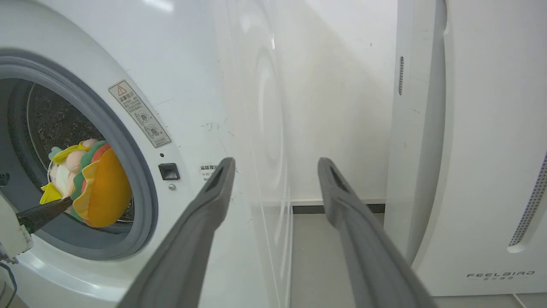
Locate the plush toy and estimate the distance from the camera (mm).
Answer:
[100, 193], 318 mm

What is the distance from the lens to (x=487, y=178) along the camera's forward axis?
348mm

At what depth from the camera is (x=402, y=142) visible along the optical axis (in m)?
0.474

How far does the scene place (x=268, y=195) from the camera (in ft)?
1.201

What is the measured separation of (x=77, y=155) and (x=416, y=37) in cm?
60.4

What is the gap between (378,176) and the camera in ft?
2.478

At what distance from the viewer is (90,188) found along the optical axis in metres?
0.311

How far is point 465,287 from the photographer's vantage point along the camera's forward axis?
0.477 metres

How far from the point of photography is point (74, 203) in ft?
0.992

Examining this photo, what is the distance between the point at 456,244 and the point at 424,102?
0.993ft

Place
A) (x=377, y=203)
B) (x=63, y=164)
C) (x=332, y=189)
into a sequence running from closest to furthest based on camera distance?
1. (x=332, y=189)
2. (x=63, y=164)
3. (x=377, y=203)

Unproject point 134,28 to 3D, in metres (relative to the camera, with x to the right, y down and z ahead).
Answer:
(-0.123, -0.110, 0.183)

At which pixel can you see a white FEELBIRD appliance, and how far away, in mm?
(470,150), 336 mm

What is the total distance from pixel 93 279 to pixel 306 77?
28.27 inches

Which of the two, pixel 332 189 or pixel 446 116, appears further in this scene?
pixel 446 116

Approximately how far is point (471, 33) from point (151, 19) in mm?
407

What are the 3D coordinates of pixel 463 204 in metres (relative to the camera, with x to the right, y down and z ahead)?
(0.351, 0.096, 0.374)

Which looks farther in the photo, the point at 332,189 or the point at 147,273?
the point at 332,189

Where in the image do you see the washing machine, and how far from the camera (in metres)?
(192,86), 0.195 metres

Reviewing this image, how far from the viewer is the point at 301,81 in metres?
0.672
